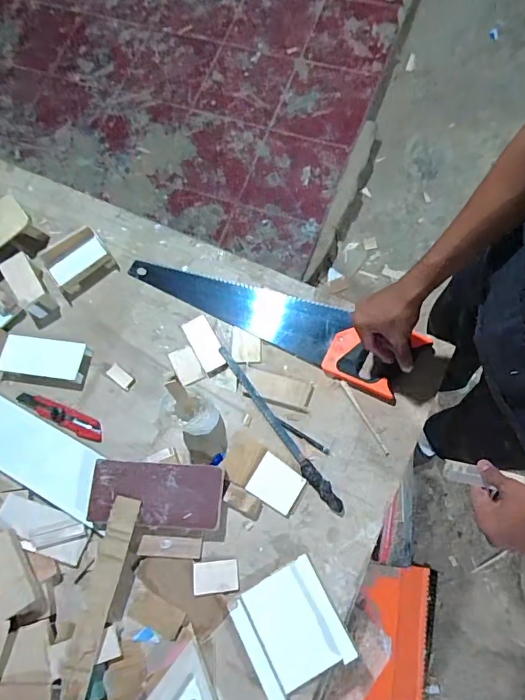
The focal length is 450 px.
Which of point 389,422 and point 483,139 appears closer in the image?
point 389,422

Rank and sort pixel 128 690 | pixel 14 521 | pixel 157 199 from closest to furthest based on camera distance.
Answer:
pixel 128 690
pixel 14 521
pixel 157 199

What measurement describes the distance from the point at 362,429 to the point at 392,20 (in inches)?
64.02

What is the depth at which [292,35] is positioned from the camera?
1.662 metres

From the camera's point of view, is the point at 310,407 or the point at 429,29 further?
the point at 429,29

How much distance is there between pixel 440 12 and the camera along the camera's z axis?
1705 mm

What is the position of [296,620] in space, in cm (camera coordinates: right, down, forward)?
(4.9, 38.3, 62.7)

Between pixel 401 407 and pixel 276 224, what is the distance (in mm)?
933

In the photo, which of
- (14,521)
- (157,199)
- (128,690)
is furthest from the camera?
(157,199)

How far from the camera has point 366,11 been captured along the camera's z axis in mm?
1650

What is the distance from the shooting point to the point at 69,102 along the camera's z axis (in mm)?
1665

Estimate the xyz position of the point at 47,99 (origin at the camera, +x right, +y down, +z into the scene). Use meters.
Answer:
(-0.747, -0.873, 1.666)

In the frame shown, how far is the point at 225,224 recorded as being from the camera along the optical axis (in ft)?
4.906

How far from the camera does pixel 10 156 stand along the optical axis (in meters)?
1.659

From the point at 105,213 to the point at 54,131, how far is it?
1.033 metres

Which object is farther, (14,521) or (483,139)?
(483,139)

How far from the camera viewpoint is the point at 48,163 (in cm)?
161.7

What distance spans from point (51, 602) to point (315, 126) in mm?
1508

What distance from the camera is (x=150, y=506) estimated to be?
667 mm

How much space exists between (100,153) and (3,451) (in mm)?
1196

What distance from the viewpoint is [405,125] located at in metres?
1.607

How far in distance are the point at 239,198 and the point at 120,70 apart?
68.7 cm

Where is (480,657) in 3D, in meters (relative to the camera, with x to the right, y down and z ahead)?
(0.597, 0.842, 1.174)
